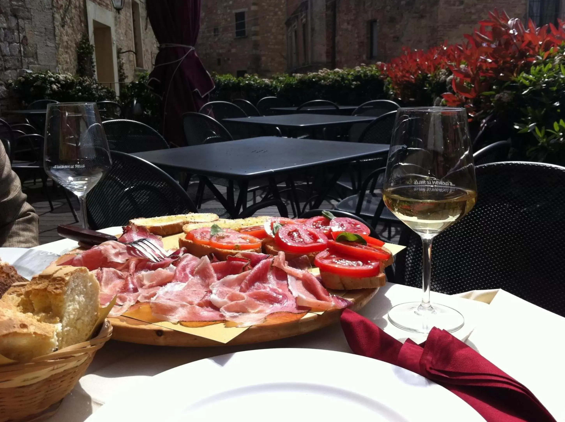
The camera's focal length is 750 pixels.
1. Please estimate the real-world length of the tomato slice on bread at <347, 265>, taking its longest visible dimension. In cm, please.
approximately 7.2 cm
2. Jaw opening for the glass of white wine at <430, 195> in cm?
approximately 9.4 cm
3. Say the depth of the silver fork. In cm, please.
approximately 86.8 cm
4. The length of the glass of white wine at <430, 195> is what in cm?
approximately 22.6 cm
